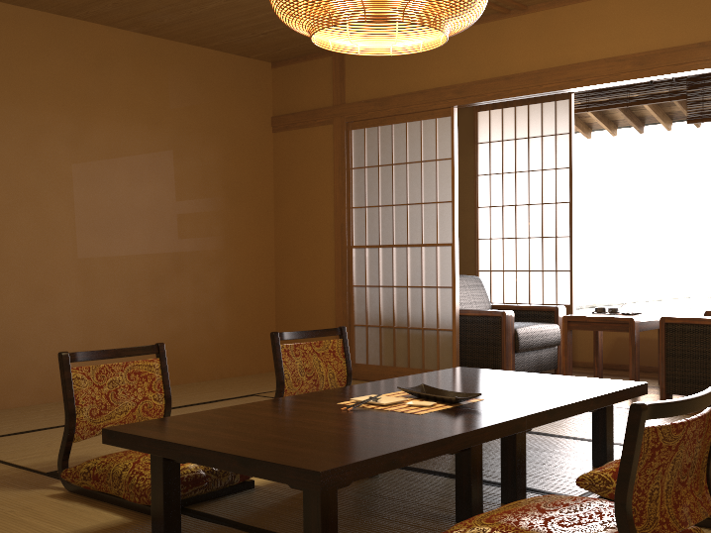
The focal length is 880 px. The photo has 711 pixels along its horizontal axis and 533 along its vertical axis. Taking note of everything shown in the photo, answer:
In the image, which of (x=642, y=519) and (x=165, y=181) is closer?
(x=642, y=519)

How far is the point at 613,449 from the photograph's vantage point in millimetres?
3684

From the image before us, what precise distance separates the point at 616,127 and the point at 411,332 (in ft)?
9.81

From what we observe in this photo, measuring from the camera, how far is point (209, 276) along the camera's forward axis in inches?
264

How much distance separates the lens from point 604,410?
364cm

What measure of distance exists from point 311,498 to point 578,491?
134cm

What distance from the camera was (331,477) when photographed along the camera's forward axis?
226 centimetres

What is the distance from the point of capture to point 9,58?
5597 mm

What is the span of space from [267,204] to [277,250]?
38cm

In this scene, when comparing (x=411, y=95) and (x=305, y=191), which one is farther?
(x=305, y=191)

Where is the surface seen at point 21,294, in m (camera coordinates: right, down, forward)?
(-2.09, 0.18, 5.64)

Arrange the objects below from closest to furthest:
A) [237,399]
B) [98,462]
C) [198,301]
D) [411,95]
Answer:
[98,462]
[237,399]
[411,95]
[198,301]

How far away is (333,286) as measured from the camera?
22.2ft

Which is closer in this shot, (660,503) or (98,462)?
(660,503)

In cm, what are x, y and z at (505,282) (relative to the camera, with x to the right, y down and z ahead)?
(212, 23, 1230)

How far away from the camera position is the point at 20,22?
565 cm

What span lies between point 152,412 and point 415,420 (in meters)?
1.37

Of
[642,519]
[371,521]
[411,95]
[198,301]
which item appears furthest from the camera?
[198,301]

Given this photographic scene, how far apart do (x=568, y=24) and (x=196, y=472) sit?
143 inches

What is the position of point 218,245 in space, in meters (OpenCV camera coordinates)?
(-1.04, -0.16, 6.78)

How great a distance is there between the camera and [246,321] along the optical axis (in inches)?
275

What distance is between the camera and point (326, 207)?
679cm

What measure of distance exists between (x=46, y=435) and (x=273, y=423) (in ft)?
7.34
